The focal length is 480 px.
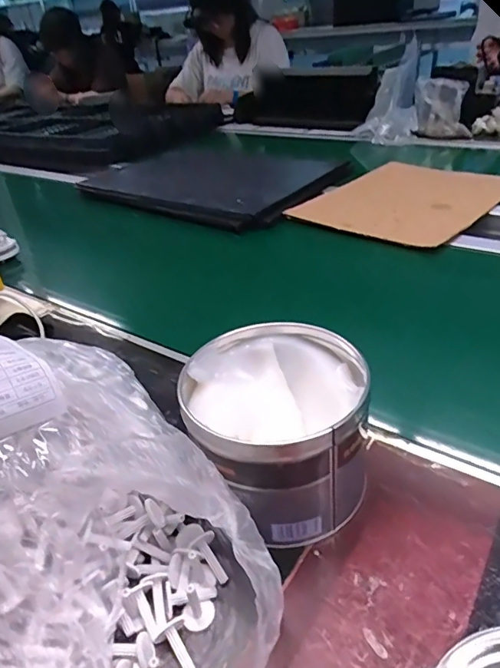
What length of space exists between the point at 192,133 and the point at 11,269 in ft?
2.400

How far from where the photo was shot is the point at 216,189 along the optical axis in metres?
1.539

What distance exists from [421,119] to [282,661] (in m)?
1.272

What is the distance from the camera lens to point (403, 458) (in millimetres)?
382

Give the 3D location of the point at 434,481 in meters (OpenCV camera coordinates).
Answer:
(0.138, 0.111, 0.363)

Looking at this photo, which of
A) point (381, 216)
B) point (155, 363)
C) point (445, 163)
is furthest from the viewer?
point (445, 163)

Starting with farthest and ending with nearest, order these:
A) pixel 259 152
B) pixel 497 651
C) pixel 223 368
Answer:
pixel 259 152, pixel 223 368, pixel 497 651

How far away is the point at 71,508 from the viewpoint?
0.301 metres

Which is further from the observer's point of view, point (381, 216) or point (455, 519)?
point (381, 216)

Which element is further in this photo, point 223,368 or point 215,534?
point 223,368

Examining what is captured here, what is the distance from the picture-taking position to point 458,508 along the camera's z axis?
13.44 inches

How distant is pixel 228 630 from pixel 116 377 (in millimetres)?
189

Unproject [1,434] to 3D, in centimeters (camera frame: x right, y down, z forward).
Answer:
(-15.1, 6.1, 29.4)

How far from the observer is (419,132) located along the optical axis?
4.004 ft

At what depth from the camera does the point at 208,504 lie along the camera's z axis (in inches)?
11.05

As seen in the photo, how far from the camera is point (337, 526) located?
338 mm

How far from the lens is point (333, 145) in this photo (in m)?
1.370

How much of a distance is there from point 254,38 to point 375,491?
1968mm

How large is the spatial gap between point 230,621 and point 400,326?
58.6 cm

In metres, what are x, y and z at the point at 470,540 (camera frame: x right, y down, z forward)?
(0.146, 0.137, 0.322)

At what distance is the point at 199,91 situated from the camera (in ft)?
6.506

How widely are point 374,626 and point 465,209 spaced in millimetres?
729

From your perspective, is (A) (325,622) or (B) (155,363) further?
(B) (155,363)
